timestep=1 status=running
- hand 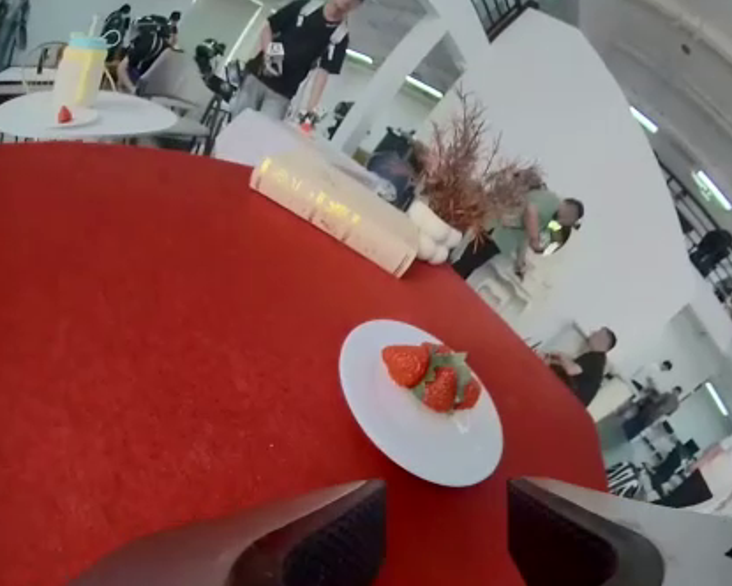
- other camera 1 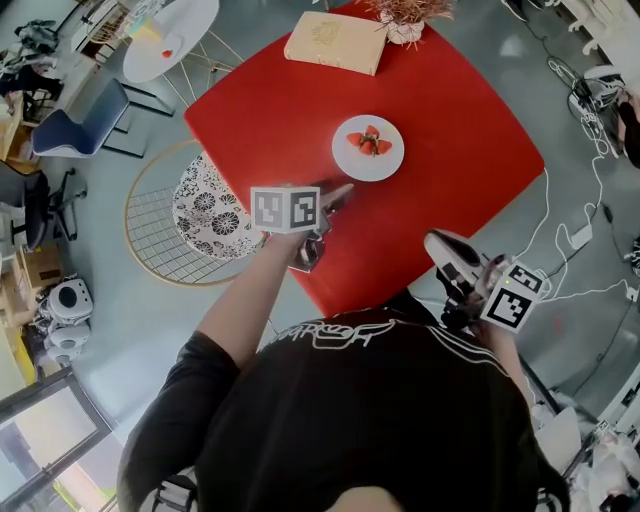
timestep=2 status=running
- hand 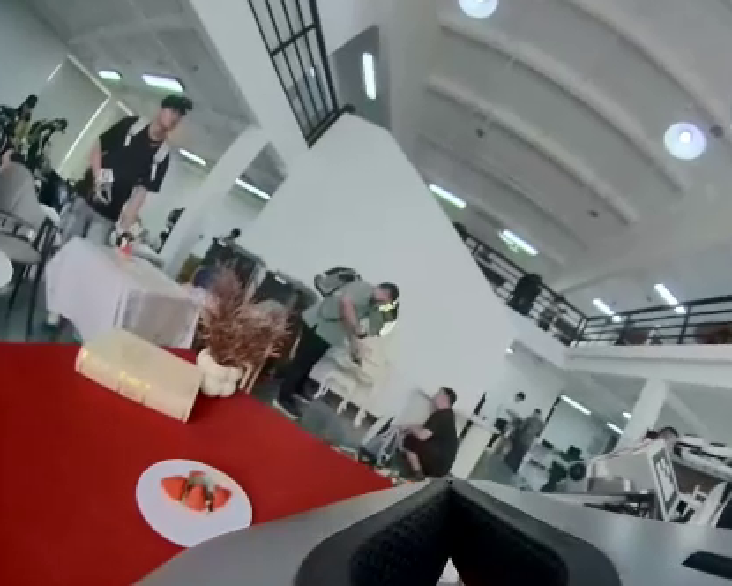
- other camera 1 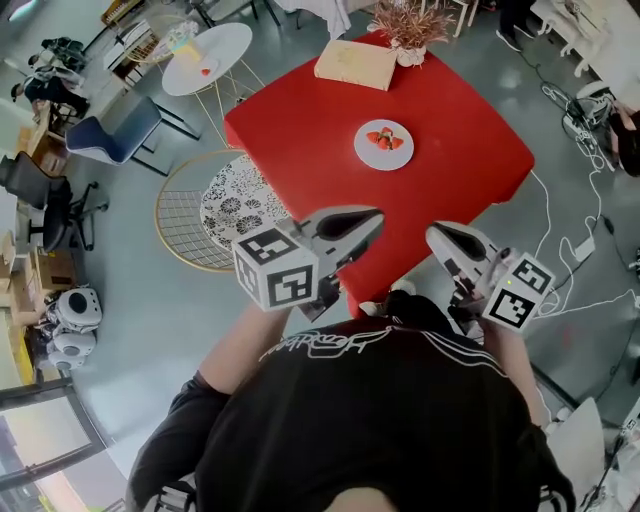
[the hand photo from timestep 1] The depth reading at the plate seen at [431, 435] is 16.2 cm.
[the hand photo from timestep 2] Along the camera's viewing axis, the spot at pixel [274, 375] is 268.4 cm out.
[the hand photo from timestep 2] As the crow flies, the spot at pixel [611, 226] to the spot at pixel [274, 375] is 616.9 cm.
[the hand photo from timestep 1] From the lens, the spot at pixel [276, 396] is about 14.1 cm away.
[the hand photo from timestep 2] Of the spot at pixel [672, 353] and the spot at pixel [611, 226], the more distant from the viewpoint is the spot at pixel [611, 226].
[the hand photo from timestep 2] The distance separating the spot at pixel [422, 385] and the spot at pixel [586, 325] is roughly 429.8 cm.
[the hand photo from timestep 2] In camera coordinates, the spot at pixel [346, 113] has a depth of 401.3 cm.
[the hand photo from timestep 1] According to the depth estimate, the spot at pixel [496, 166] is 38.0 cm from the camera.
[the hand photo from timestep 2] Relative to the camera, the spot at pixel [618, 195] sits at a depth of 346.8 cm.
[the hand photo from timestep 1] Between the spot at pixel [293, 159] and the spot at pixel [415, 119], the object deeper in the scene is the spot at pixel [415, 119].
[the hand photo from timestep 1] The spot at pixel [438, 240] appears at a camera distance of 45.3 cm.
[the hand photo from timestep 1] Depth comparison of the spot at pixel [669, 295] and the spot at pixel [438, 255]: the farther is the spot at pixel [669, 295].
